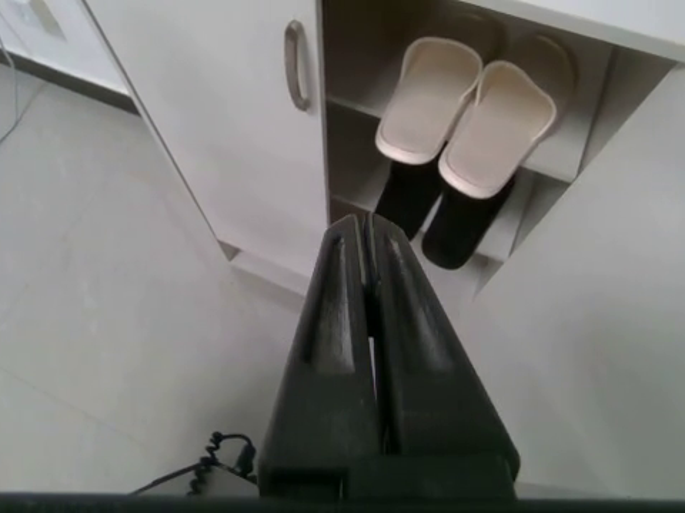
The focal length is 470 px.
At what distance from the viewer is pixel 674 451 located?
1.264ft

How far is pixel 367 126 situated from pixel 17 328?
976mm

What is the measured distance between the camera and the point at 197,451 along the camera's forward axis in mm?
1026

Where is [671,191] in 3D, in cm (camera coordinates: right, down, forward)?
(23.7, -4.7, 34.5)

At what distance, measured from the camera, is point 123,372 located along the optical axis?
1089 millimetres

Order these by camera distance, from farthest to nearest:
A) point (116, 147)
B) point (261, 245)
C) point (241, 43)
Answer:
point (116, 147), point (261, 245), point (241, 43)

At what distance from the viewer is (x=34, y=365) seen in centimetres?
109.6

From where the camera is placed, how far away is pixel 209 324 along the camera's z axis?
3.693 ft

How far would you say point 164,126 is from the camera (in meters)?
0.670

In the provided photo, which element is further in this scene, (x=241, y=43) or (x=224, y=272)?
(x=224, y=272)

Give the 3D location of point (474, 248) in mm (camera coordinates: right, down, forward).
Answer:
(207, -13, 747)

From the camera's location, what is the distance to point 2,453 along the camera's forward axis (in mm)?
1025

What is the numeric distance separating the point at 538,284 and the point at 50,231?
3.937ft

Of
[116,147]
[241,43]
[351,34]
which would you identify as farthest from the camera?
[116,147]

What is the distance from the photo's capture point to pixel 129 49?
1.771ft

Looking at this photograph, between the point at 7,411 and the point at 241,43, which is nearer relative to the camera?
the point at 241,43

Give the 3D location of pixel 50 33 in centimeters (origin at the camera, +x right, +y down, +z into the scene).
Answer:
(-73.4, -56.3, 116.3)

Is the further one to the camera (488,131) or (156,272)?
(156,272)

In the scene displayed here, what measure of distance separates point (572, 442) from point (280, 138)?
0.488m

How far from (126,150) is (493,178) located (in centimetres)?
111.5

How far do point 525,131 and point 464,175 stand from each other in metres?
0.098

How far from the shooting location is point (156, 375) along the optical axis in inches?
42.72

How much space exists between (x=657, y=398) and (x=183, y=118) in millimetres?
610
